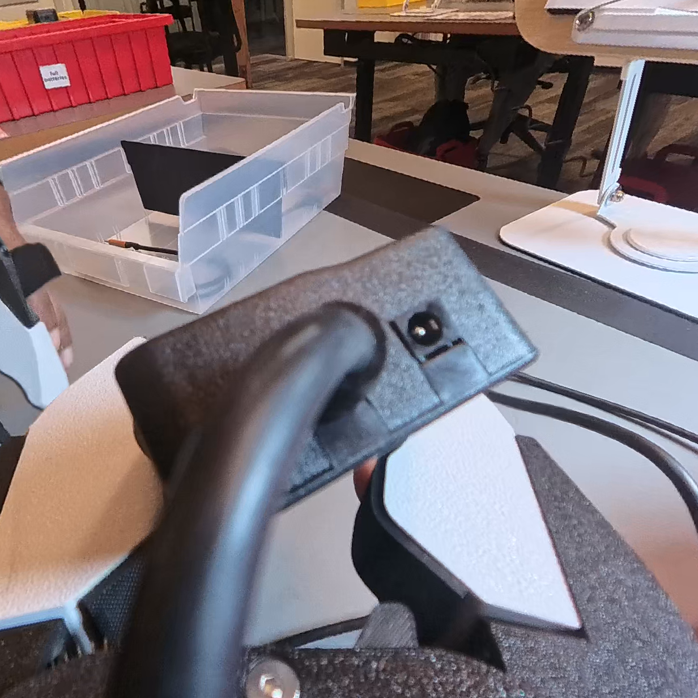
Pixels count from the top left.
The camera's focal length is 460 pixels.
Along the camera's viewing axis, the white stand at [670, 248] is 42.3 cm out.
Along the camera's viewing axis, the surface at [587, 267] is 41.3 cm out.
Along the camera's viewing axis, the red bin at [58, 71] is 67.6 cm out.
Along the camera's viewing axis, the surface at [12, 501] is 6.6 cm out.
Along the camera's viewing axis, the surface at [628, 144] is 183.3 cm out.
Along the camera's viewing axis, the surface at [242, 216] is 36.4 cm out.
